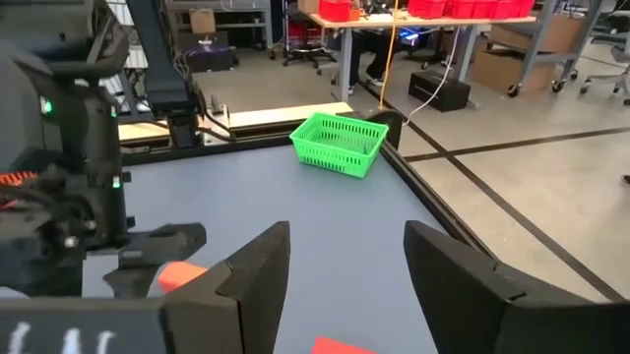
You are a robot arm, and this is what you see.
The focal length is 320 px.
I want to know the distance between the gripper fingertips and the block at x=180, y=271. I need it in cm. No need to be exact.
It measures 30 cm.

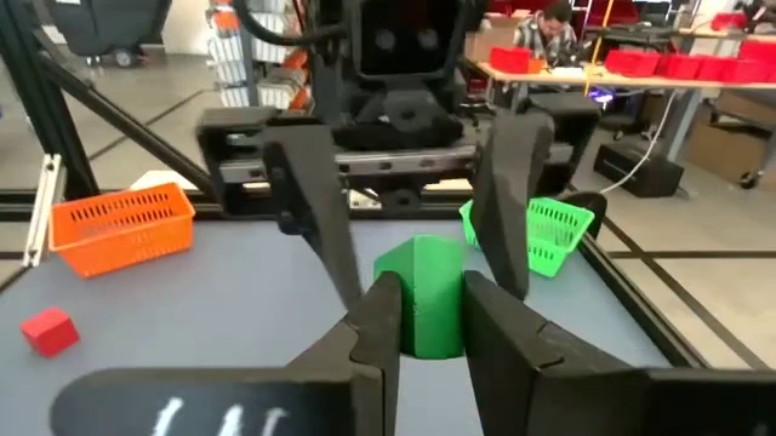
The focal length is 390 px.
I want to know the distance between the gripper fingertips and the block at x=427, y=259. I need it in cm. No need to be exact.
It measures 1 cm.

